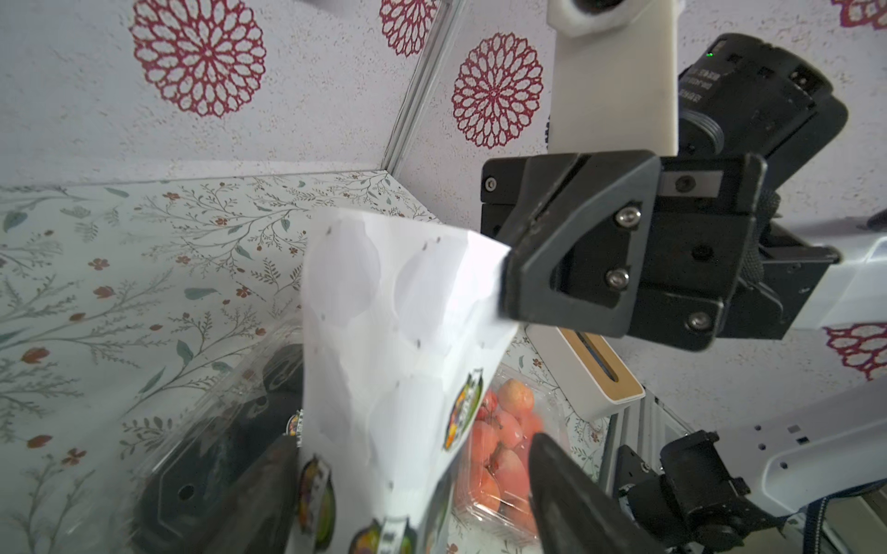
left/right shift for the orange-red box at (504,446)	3.6 inches to the right
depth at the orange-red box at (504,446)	13.6 inches
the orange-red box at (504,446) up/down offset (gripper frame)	9.0 inches down
